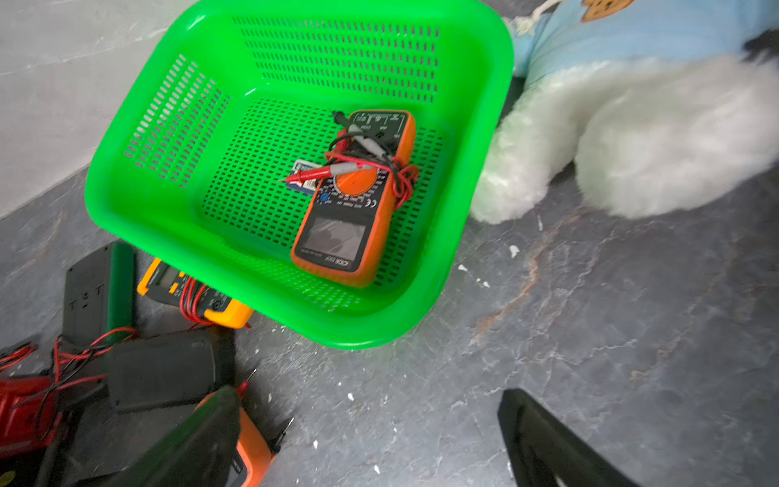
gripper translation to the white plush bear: Right: 12.8 cm, up: 8.7 cm and forward: 8.2 cm
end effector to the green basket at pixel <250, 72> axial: 35.2 cm
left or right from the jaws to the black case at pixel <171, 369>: Left
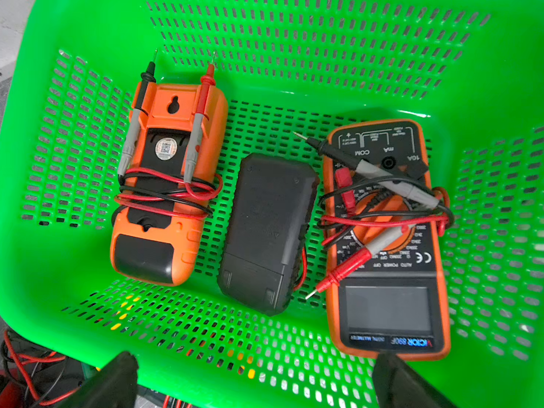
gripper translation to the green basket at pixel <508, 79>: Right: 16.3 cm, up: 9.3 cm and forward: 12.6 cm
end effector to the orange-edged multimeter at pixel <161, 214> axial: 11.8 cm
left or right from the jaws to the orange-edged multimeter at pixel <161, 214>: Left
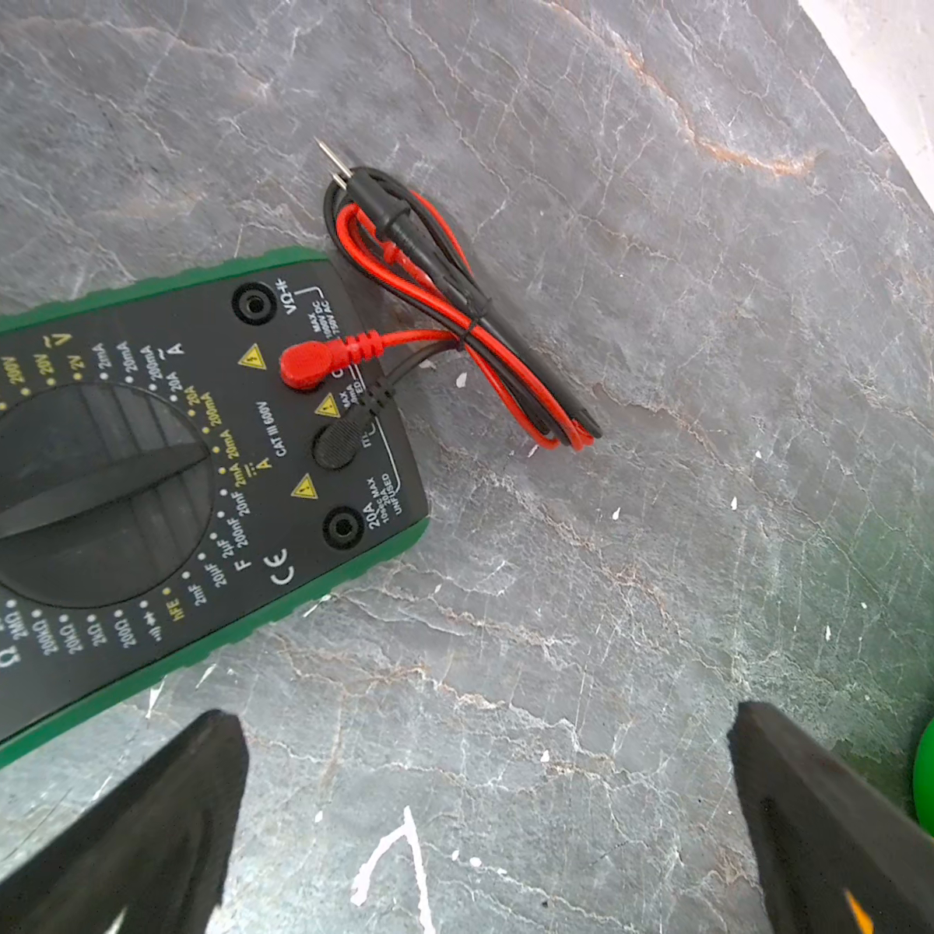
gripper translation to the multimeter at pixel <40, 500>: Left: 8.9 cm, up: 3.2 cm and forward: 2.6 cm
